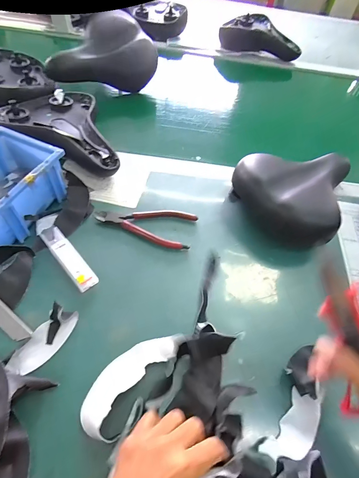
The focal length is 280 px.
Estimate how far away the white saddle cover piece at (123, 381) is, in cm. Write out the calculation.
Opposite edges: (179, 333), (104, 442)
Actual size across the line of sight ~ 14.3 cm
Size in the image = sqrt((179 - 104)**2 + (442 - 333)**2) = 132 px
Depth = focal length * actual size / size in the image = 280 * 14.3 / 132 = 30.3 cm
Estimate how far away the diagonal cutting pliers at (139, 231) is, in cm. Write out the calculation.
Opposite edges: (94, 214), (197, 219)
Actual size across the line of sight ~ 16.1 cm
Size in the image = sqrt((197 - 94)**2 + (219 - 214)**2) = 103 px
Depth = focal length * actual size / size in the image = 280 * 16.1 / 103 = 43.8 cm
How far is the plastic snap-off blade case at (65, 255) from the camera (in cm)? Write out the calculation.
Opposite edges: (46, 228), (91, 287)
Actual size across the line of sight ~ 10.2 cm
Size in the image = sqrt((91 - 46)**2 + (287 - 228)**2) = 74 px
Depth = focal length * actual size / size in the image = 280 * 10.2 / 74 = 38.6 cm
